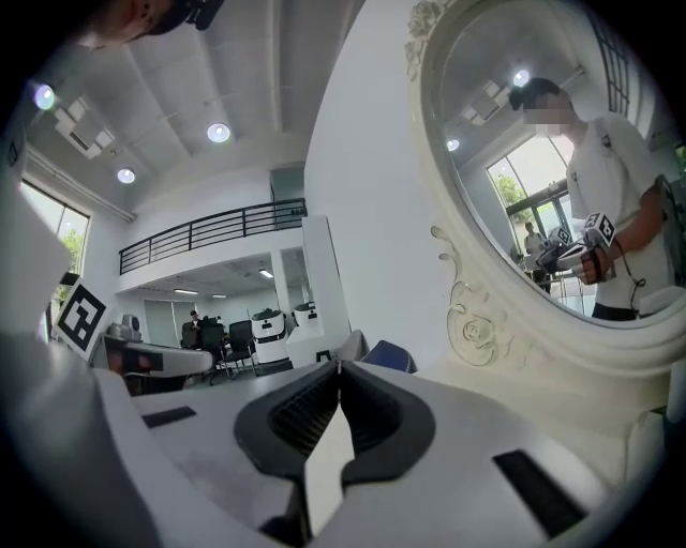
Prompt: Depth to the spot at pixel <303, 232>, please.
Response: 151.4 cm

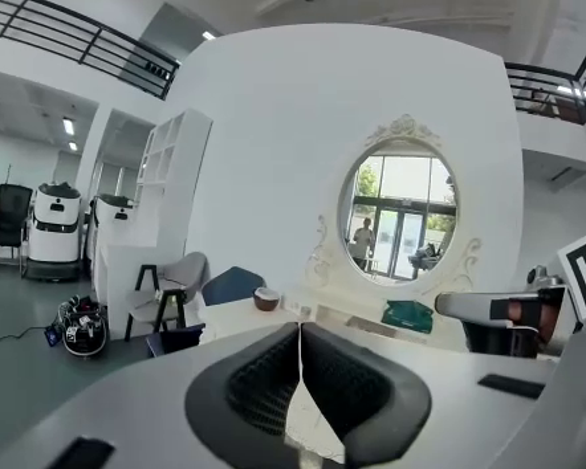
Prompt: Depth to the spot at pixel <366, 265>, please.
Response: 75.5 cm

